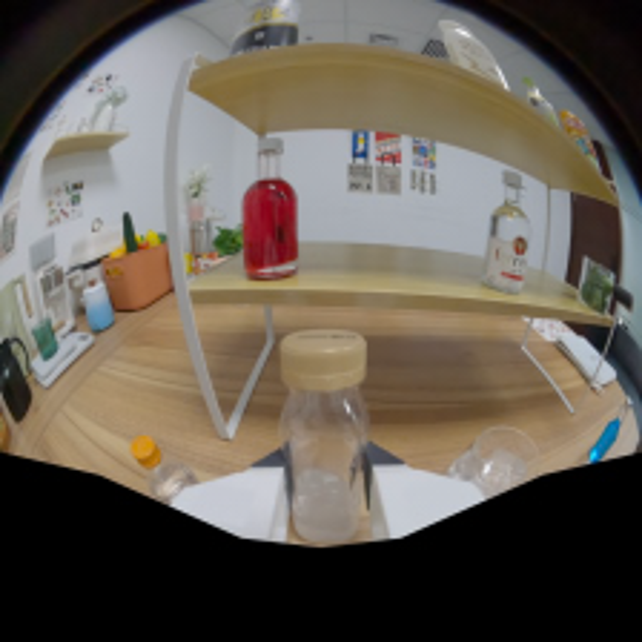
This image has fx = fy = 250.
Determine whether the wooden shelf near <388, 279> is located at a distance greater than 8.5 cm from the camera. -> yes
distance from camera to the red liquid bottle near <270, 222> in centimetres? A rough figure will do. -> 15
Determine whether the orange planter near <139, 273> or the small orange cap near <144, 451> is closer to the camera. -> small orange cap
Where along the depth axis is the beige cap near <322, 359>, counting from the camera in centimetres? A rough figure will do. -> 9
